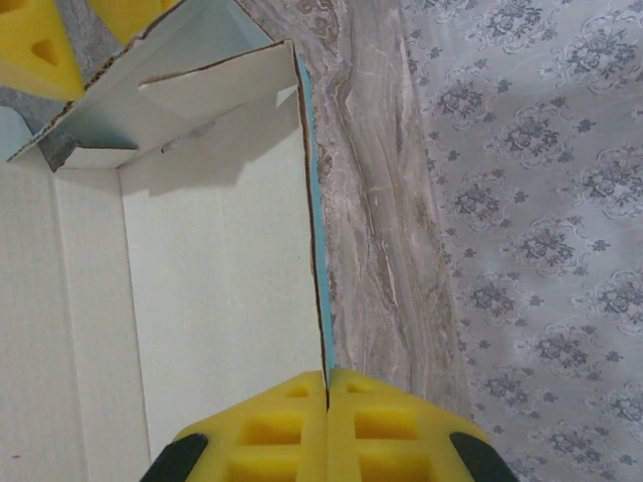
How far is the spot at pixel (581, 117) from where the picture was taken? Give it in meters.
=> 0.366 m
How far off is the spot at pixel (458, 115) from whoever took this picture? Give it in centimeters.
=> 43.6 cm
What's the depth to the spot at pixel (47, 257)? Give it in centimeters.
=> 16.1 cm
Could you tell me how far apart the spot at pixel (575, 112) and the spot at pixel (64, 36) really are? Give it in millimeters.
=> 415 mm
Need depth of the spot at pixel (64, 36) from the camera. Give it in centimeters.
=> 8.8 cm
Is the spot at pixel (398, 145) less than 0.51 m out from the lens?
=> Yes
